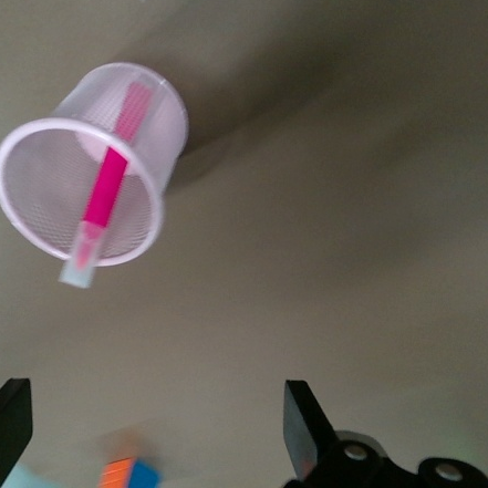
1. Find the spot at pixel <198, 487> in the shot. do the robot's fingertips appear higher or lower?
The robot's fingertips are higher in the shot.
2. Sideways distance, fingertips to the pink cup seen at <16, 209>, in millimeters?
Just about 83 mm to the left.
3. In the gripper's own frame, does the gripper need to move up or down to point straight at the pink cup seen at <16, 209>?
For pointing at the pink cup seen at <16, 209>, the required vertical shift in the gripper's own frame is up.
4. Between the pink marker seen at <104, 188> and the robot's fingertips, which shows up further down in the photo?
In the photo, the robot's fingertips appear further down.
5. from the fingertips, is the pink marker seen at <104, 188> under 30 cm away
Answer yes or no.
yes
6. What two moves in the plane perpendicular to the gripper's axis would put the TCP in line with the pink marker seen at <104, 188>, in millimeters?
It's 36 mm to the left and 77 mm up.
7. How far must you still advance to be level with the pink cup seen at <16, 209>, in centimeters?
The pink cup seen at <16, 209>: 7.4 cm.
